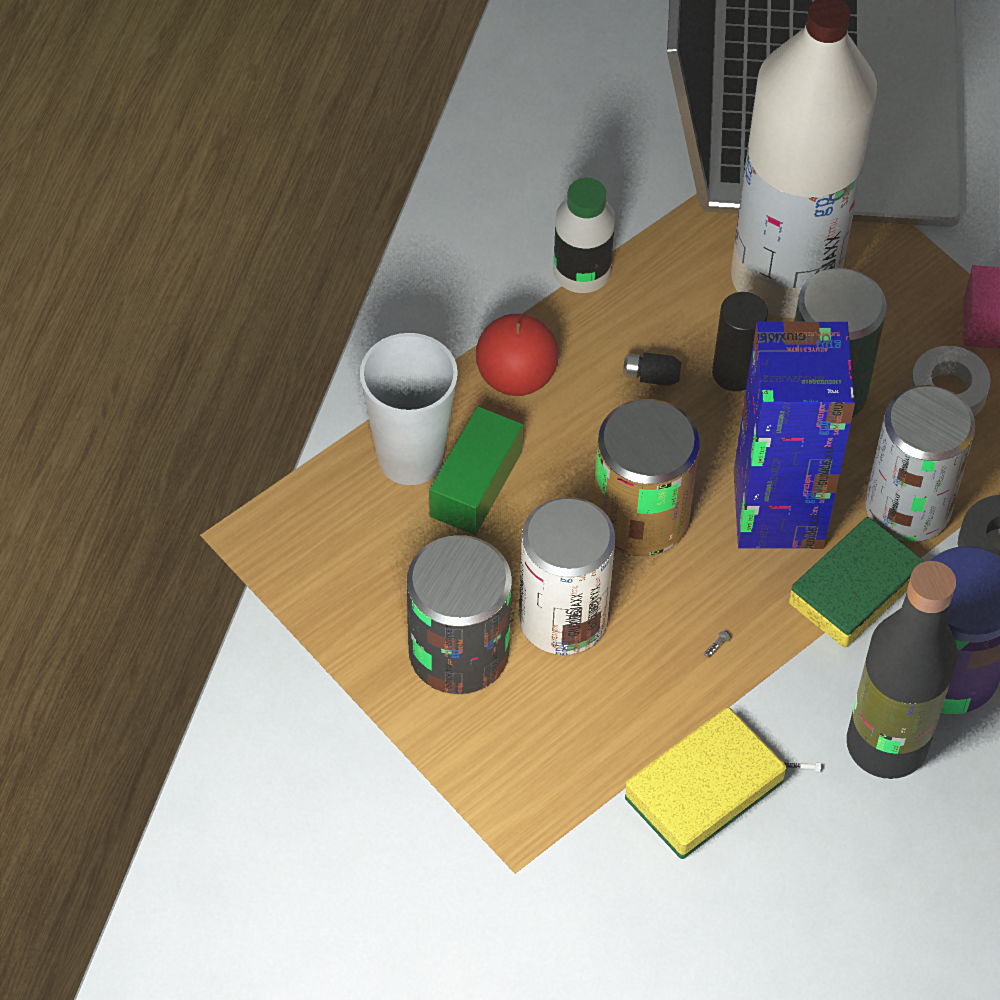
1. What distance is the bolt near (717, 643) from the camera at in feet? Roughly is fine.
7 ft
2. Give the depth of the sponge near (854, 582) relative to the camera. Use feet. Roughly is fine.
7 ft
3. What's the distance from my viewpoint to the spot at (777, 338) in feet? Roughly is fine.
7 ft
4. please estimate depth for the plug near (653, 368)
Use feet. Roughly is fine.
7 ft
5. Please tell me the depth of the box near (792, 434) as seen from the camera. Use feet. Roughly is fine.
7 ft
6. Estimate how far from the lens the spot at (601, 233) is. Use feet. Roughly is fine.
7 ft
